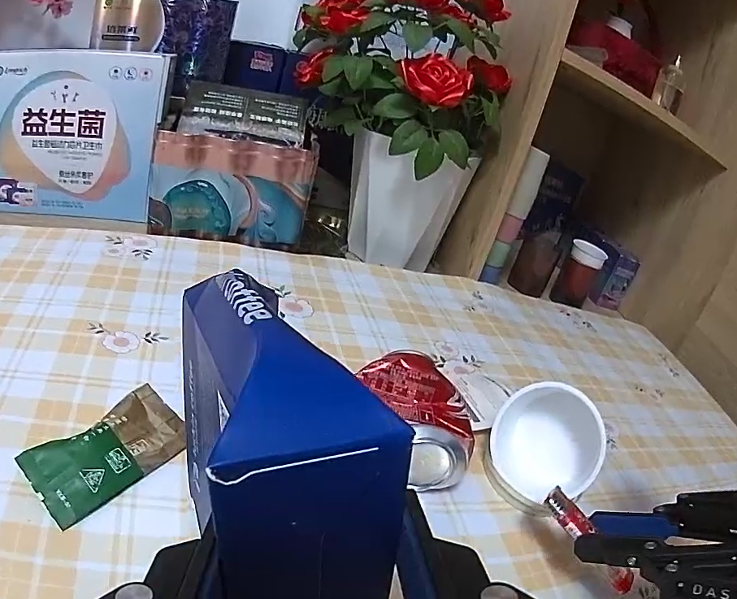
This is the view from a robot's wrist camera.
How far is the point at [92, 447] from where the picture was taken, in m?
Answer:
0.249m
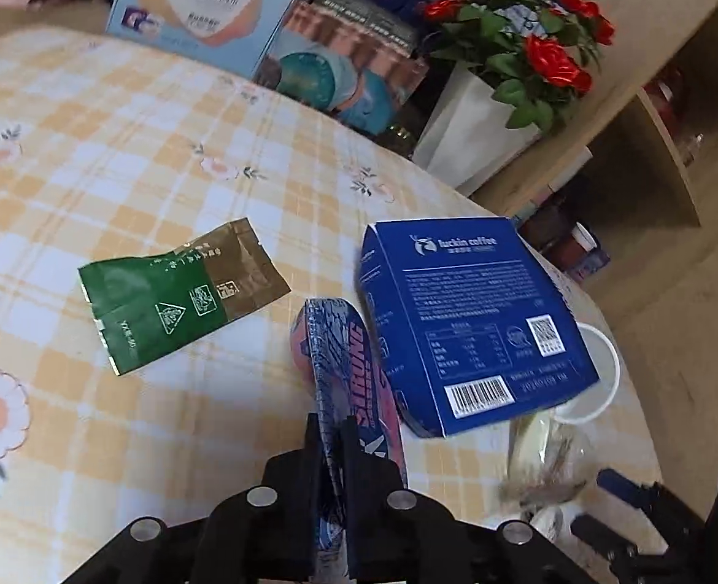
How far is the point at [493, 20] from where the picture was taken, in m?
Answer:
0.367m
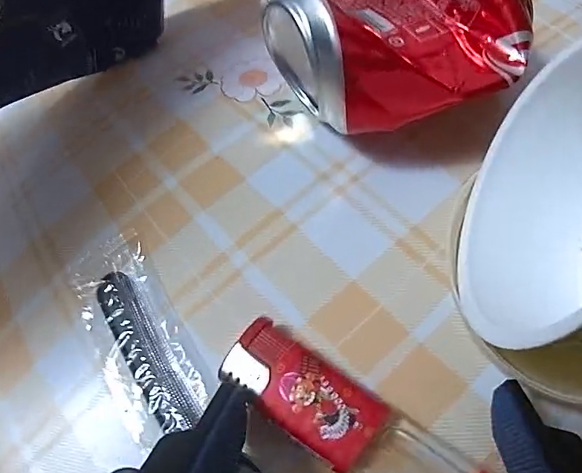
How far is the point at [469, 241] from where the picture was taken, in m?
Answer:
0.129m
